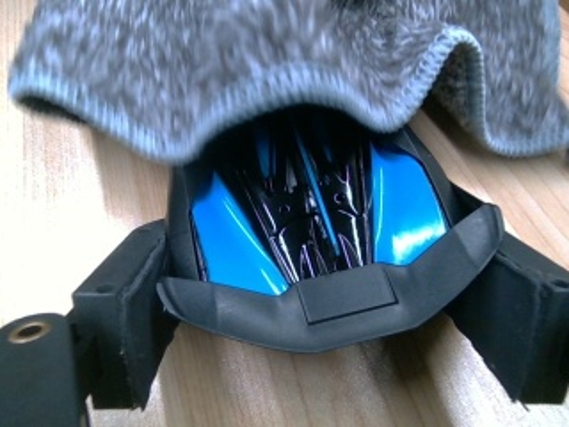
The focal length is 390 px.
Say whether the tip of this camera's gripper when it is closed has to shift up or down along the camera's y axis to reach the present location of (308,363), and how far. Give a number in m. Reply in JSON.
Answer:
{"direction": "down", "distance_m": 0.031}

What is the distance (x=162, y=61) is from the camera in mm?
95

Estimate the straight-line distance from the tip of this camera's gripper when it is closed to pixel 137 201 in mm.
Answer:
54

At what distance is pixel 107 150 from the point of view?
12.9cm

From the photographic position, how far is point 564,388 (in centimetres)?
6.7

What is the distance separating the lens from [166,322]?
0.08 metres

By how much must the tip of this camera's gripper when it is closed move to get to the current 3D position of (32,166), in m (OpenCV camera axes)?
(-0.090, -0.022, 0.012)

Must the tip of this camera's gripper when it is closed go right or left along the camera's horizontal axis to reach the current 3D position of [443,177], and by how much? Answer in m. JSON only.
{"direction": "right", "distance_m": 0.029}

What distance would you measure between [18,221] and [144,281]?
72 millimetres

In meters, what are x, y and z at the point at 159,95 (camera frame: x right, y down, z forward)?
(-0.031, -0.029, 0.094)

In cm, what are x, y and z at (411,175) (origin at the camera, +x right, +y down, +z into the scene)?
(2.8, -0.8, 8.5)

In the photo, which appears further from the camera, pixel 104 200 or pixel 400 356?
pixel 104 200

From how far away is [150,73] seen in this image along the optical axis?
95 millimetres

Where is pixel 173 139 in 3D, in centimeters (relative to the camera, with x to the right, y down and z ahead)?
(-2.5, -1.7, 8.6)

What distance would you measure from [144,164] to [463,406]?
11.4 cm

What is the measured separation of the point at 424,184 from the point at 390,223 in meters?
0.01

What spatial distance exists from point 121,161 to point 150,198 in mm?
19

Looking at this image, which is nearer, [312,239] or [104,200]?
[312,239]

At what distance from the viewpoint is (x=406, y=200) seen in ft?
0.27

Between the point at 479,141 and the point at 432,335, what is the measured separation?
0.232 ft

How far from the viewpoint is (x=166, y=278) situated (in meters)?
0.07

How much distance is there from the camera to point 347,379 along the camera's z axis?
95mm

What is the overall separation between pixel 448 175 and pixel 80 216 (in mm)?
116

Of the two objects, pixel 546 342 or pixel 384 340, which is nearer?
pixel 546 342

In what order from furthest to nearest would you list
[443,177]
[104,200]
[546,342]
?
[104,200], [443,177], [546,342]

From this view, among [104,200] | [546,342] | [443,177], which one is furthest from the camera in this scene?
[104,200]

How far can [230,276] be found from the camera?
0.245 feet
